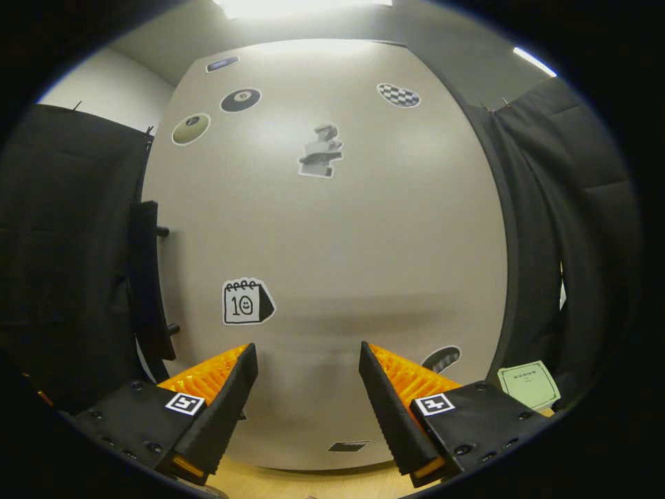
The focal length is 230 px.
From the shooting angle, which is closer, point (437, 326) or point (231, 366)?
point (231, 366)

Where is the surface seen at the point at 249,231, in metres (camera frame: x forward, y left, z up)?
(0.150, 0.059, 0.015)

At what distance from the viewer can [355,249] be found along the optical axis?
15.3 cm

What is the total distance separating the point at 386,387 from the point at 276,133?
0.213 meters

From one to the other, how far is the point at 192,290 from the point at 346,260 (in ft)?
0.392

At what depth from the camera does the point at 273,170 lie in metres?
0.155

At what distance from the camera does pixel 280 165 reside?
156mm

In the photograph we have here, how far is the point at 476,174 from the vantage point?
16.8 centimetres

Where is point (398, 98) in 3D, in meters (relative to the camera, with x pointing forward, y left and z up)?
(0.172, -0.074, 0.176)

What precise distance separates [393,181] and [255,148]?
114 mm

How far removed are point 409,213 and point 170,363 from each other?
0.826ft

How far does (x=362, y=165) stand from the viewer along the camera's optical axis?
160 mm

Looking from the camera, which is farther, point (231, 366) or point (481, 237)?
point (481, 237)

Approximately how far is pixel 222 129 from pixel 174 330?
205 mm

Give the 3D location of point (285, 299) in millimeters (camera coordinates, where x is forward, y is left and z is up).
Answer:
(147, 32, -40)

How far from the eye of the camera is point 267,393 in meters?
0.140

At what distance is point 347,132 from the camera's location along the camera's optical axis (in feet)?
0.534

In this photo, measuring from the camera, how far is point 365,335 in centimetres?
14.9

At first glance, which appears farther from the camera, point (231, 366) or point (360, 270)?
point (360, 270)

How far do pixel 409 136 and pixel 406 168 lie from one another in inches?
1.58

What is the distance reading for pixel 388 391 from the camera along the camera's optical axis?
0.083 metres
